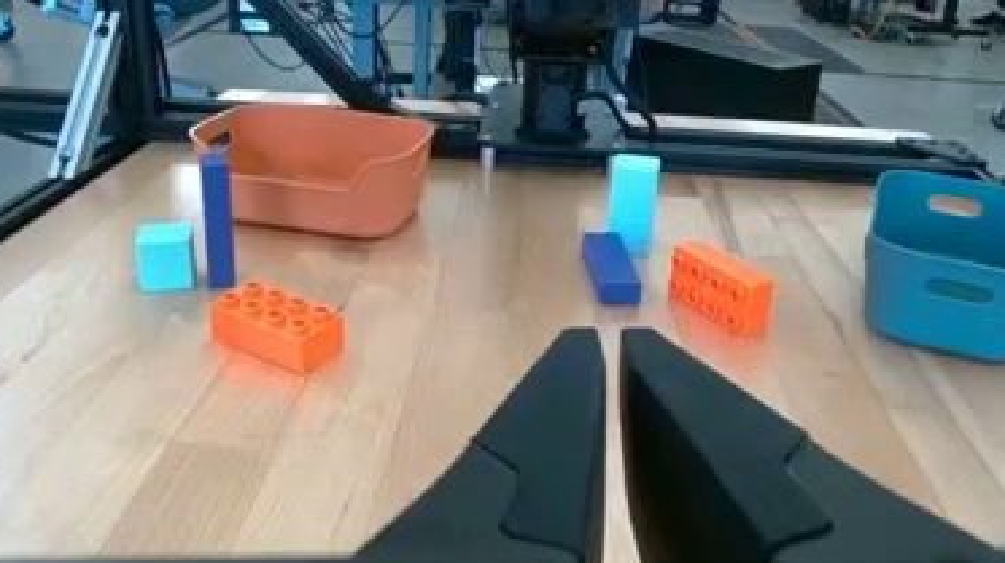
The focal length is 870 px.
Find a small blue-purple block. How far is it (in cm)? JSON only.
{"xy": [610, 268], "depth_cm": 53.3}
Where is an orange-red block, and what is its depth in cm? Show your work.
Pixel: (276, 324)
Edges: (213, 303), (339, 350)
Apparent size = sqrt((339 - 213)^2 + (350 - 303)^2) = 134 px
Actual size: about 7.0 cm
Depth = focal length * actual size / apparent size = 870 * 7.0 / 134 = 45.4 cm
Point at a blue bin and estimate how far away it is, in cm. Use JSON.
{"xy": [1000, 227], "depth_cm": 56.3}
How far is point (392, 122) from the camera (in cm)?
63.0
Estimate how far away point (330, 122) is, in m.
0.636
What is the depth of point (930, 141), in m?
0.792
